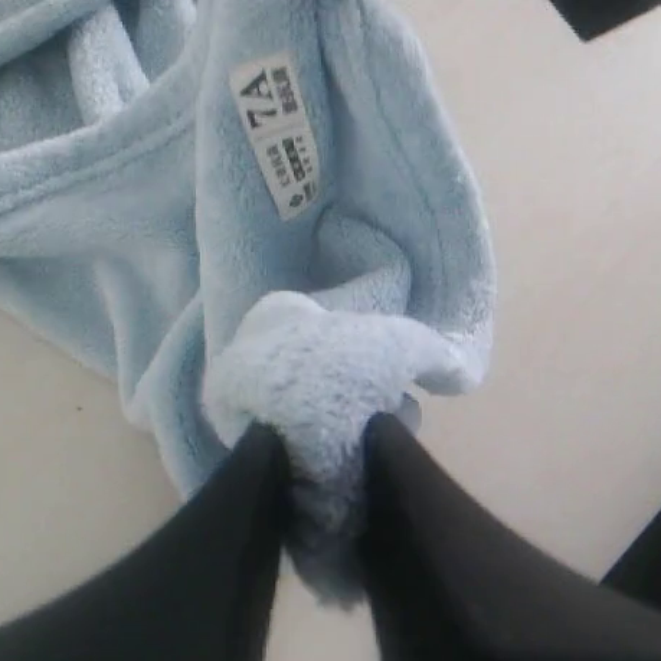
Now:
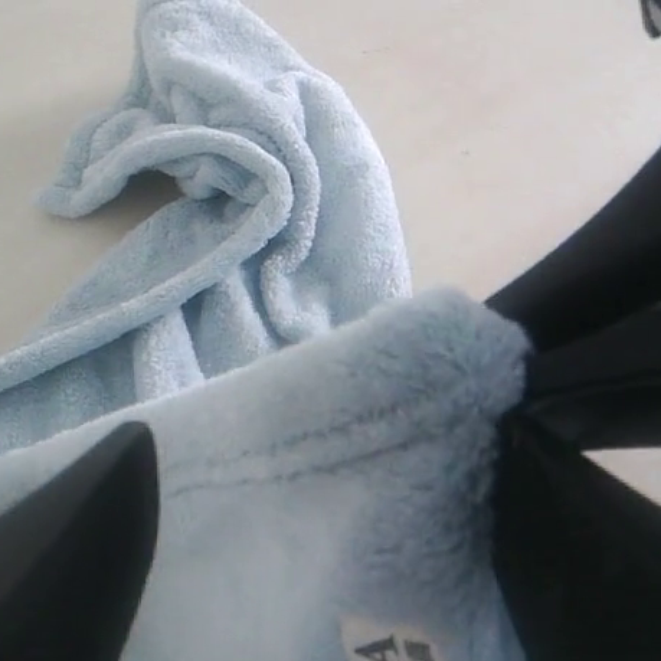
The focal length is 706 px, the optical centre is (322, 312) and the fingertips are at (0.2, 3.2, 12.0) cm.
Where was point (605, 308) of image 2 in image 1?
out of view
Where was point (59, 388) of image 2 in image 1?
out of view
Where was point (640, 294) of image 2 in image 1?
out of view
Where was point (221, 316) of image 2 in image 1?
[159, 13]
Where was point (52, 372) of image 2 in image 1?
out of view
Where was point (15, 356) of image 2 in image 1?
out of view
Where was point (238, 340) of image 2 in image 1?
[178, 40]
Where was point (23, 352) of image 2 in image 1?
out of view
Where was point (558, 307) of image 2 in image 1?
out of view
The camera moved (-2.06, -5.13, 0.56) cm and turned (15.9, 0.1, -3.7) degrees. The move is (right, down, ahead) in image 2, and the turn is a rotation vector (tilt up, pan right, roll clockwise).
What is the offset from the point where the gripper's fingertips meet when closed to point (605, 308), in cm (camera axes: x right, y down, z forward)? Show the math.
Match in image 1: out of view, so can't triangulate
Depth ≈ 10.9 cm
Right of the camera = (x − centre x) × depth / focal length = (605 − 322) × 10.9 / 706 = 4.4 cm
Down from the camera = (y − centre y) × depth / focal length = (308 − 312) × 10.9 / 706 = -0.1 cm
From the fingertips = (right, down, depth) − fingertips = (4.4, -0.1, 10.9) − (0.2, 3.2, 12.0) = (4.2, -3.3, -1.1) cm
Would the fingertips close on that exact spot? no
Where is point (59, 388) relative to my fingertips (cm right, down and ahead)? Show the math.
Match in image 1: out of view, so can't triangulate
Depth ≈ 34.1 cm
Right of the camera = (x − centre x) × depth / focal length = (59 − 322) × 34.1 / 706 = -12.7 cm
Down from the camera = (y − centre y) × depth / focal length = (388 − 312) × 34.1 / 706 = 3.7 cm
From the fingertips = (right, down, depth) − fingertips = (-12.7, 3.7, 34.1) − (0.2, 3.2, 12.0) = (-12.9, 0.5, 22.1) cm
Would the fingertips close on that exact spot? no
